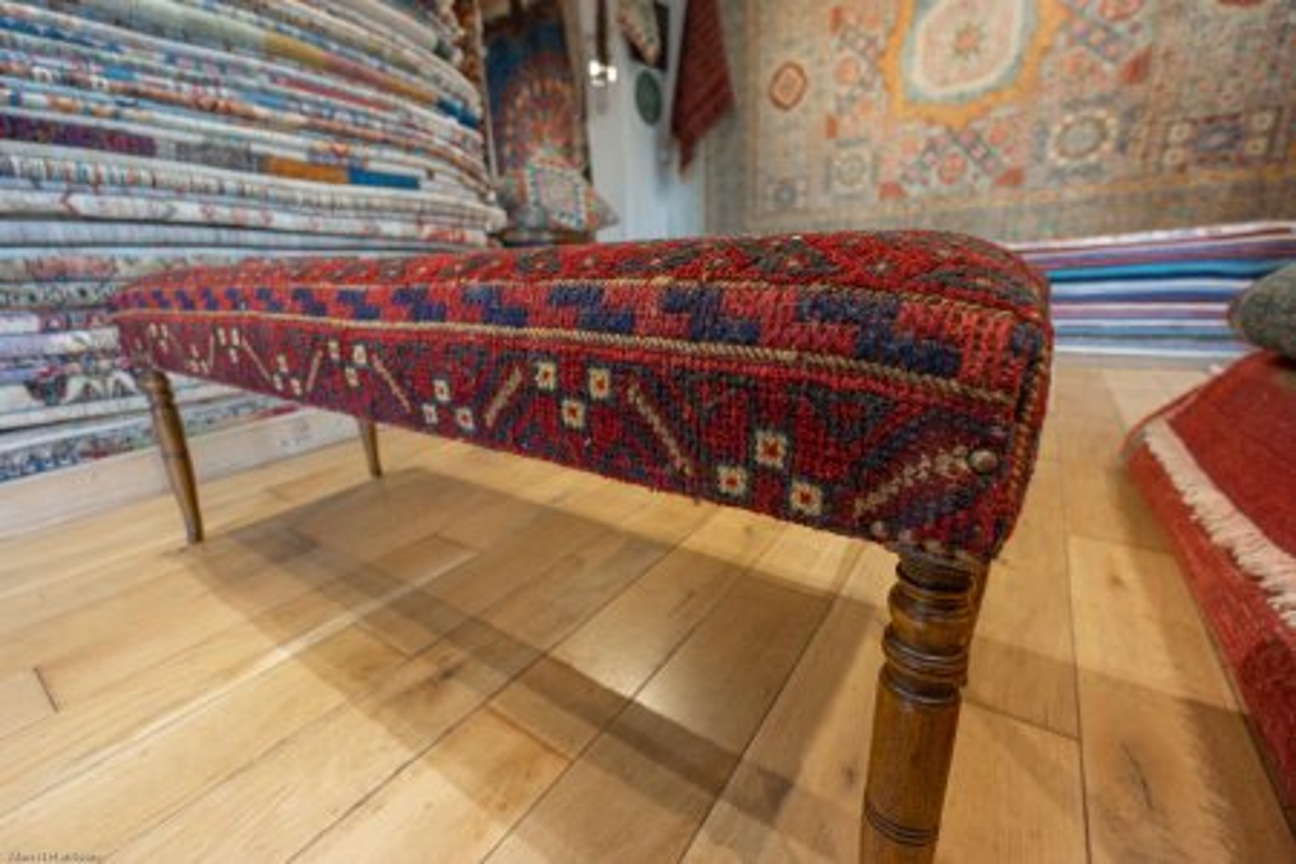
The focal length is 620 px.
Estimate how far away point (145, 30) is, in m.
1.385
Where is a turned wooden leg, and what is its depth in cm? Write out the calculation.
Location: (174, 447)
Opposite edges: (151, 370), (197, 542)
Size in pixels = sqrt((197 - 151)^2 + (542 - 370)^2) = 178 px
Physical size ≈ 34.0 cm
Distance = focal length * physical size / size in pixels = 620 * 34.0 / 178 = 118.4 cm
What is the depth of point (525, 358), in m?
0.594
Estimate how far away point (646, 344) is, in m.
0.519
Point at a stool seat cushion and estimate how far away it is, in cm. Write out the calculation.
Location: (669, 364)
Opposite edges: (116, 312), (1041, 398)
Size in pixels = sqrt((1041 - 116)^2 + (398 - 312)^2) = 929 px
Physical size ≈ 75.2 cm
Distance = focal length * physical size / size in pixels = 620 * 75.2 / 929 = 50.2 cm
